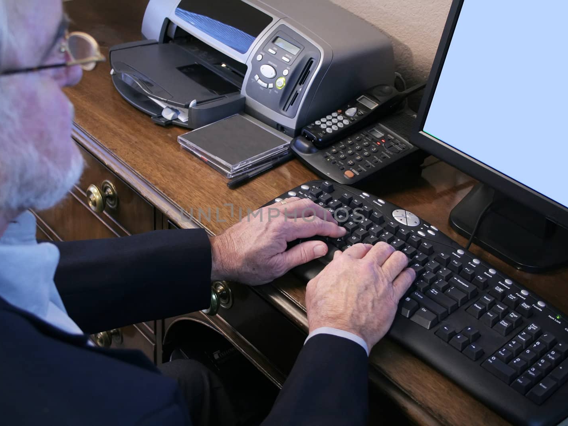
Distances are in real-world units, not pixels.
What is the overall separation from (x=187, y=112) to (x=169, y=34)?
28 centimetres

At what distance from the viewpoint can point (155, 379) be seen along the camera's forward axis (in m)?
0.59

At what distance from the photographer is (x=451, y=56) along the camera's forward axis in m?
0.87

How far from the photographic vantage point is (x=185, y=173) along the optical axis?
0.96 metres

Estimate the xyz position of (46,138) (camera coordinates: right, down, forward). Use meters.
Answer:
(-0.25, -0.08, 0.61)

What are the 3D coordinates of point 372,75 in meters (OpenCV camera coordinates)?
(0.17, -0.27, 1.11)

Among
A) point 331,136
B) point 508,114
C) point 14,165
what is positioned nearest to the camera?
point 14,165

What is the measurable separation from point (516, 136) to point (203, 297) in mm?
523

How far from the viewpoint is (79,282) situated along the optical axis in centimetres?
84

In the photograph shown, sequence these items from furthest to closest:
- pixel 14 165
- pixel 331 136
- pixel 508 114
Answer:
pixel 331 136 → pixel 508 114 → pixel 14 165

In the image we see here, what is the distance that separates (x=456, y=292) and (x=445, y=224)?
0.22 metres

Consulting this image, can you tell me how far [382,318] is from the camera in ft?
2.32

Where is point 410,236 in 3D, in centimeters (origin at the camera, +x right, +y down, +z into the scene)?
(18, 3, 82)

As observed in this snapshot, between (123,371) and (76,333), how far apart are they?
6 cm

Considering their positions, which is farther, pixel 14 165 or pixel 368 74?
pixel 368 74

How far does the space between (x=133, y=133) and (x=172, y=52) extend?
0.84 feet

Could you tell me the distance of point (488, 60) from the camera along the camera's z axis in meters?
0.83

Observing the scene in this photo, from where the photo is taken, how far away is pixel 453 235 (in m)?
0.92

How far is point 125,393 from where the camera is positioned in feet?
1.82

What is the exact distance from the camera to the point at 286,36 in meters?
1.06

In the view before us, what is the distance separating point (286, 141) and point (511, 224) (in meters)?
0.40

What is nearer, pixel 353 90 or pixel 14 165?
pixel 14 165

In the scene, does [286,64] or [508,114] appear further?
[286,64]
